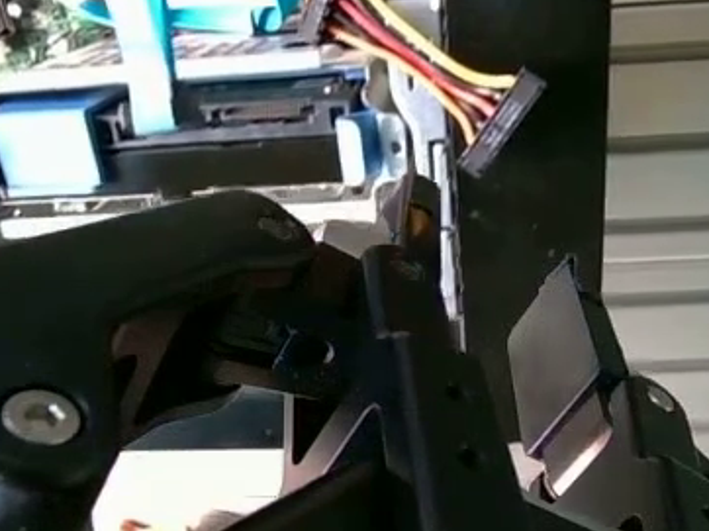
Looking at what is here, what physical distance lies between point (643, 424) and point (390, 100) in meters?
0.113

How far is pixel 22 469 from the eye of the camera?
0.218ft

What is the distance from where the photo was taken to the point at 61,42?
1.117 ft

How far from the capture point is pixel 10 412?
7.0 centimetres

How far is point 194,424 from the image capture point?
8.75 inches

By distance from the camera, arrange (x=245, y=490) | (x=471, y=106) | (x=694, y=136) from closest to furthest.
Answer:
(x=471, y=106), (x=694, y=136), (x=245, y=490)

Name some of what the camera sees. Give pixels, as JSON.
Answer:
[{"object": "power cable", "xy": [424, 55]}]

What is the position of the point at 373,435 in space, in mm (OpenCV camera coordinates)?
(2, 20, 92)

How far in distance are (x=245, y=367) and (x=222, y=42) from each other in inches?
6.36

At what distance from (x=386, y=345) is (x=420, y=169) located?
3.77 inches

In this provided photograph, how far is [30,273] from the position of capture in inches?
3.35

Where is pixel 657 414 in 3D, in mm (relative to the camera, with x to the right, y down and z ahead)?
(47, 23, 114)

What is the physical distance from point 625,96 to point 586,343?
0.777 feet

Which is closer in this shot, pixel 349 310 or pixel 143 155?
pixel 349 310

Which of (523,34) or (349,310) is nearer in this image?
(349,310)

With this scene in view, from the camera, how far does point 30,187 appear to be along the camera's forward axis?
215 mm

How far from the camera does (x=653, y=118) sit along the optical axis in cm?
33.8

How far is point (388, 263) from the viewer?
116 millimetres
